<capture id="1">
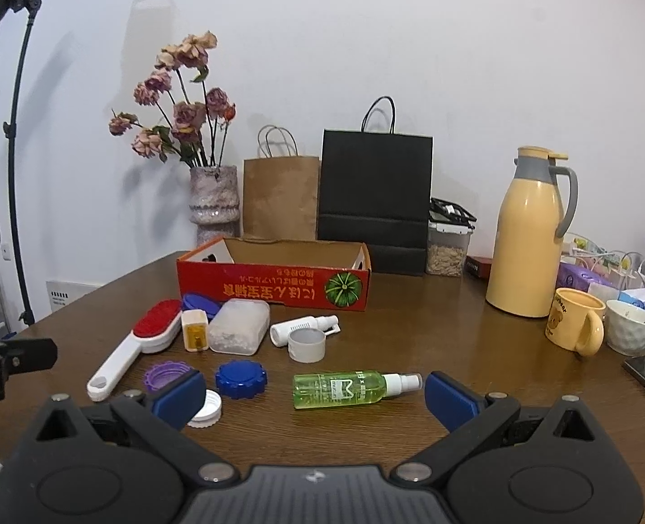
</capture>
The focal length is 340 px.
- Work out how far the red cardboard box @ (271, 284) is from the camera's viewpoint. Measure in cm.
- Close to 54.9 centimetres.
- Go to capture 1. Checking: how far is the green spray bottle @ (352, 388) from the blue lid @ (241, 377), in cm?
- Around 11.3 centimetres.
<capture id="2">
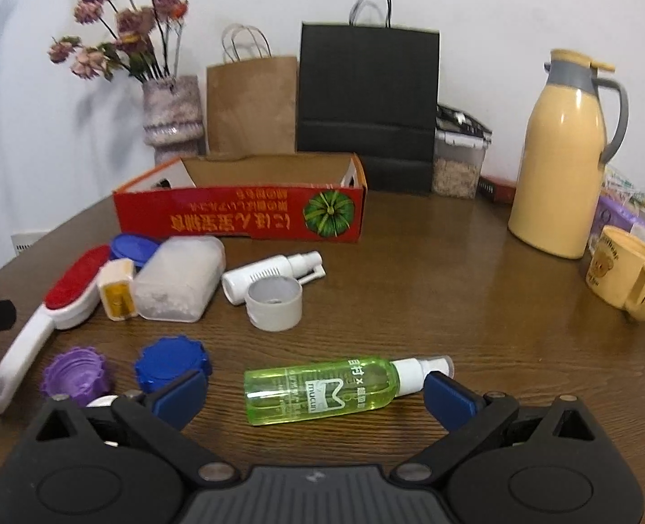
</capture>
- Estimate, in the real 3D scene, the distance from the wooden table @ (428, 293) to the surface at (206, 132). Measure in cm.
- The distance is about 64.3 centimetres.
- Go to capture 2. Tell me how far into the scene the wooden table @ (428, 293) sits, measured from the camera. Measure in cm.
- Maybe 31.9 centimetres.
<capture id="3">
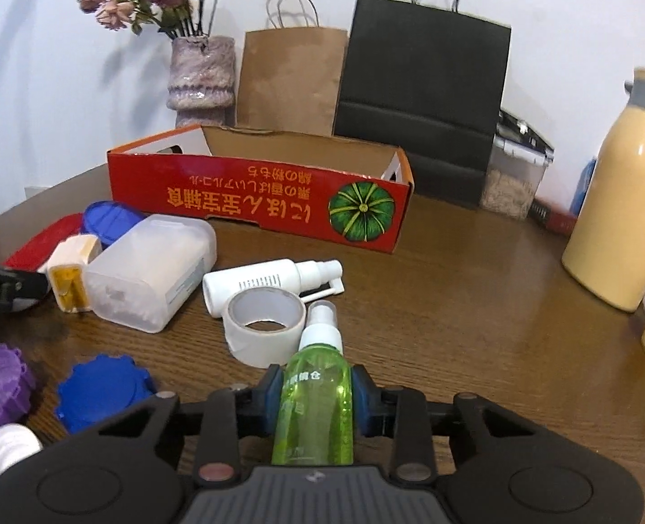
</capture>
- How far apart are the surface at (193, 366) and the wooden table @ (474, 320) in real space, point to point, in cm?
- About 20.7 centimetres, straight-line.
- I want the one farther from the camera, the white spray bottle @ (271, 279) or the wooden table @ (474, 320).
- The wooden table is deeper.
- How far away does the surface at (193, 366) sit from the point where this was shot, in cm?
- It's about 17.1 centimetres away.
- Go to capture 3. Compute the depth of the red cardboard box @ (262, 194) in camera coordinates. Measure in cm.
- About 31.3 centimetres from the camera.
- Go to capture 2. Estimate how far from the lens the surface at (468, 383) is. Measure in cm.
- The surface at (468, 383) sits about 21.5 centimetres away.
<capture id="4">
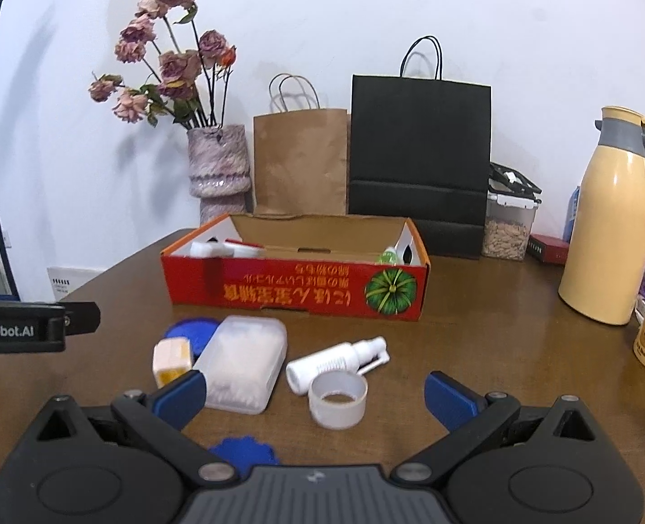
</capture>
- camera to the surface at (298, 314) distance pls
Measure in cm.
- 40.3 centimetres or so.
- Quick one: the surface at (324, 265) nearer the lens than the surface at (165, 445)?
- No
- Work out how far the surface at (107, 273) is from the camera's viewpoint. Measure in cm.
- 53.8 centimetres from the camera.
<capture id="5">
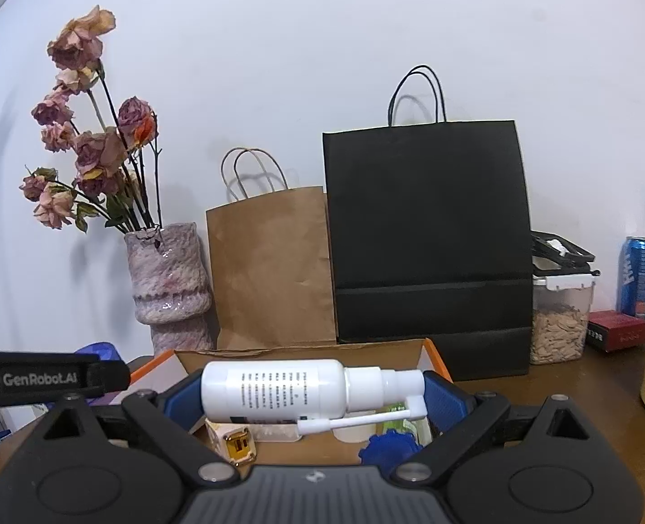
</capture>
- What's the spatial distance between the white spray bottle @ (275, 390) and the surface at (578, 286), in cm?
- My estimate is 42.6 centimetres.
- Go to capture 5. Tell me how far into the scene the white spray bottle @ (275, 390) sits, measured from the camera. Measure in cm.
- Maybe 11.7 centimetres.
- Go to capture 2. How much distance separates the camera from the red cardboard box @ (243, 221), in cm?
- Approximately 40.3 centimetres.
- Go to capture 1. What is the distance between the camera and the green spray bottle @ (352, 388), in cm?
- The green spray bottle @ (352, 388) sits about 30.0 centimetres away.
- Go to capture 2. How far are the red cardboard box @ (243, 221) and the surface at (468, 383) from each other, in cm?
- Just about 30.8 centimetres.
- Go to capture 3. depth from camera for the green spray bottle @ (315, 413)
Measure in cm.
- That's 11.0 centimetres.
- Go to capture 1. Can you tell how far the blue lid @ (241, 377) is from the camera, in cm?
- Looks like 32.1 centimetres.
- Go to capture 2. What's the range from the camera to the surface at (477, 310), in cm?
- Looks like 29.5 centimetres.
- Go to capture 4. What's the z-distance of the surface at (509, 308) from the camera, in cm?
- Somewhere near 41.5 centimetres.
